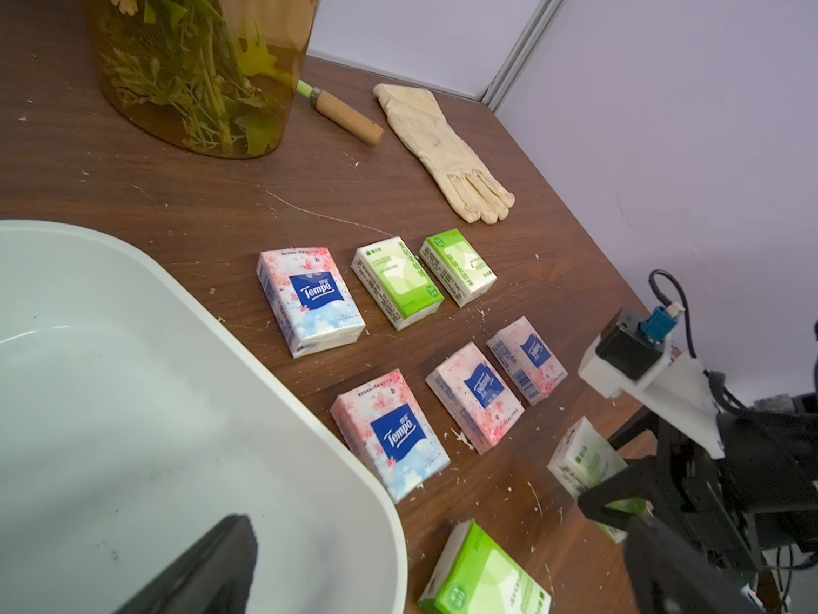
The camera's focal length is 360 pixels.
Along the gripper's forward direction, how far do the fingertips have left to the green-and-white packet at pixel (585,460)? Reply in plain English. For the fingertips to be even with the green-and-white packet at pixel (585,460), the arm must advance 14.3cm.
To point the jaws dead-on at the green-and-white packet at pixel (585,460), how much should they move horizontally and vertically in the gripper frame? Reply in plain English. The in-plane displacement from the gripper axis to the green-and-white packet at pixel (585,460) amounts to 10.6cm right and 13.1cm down.
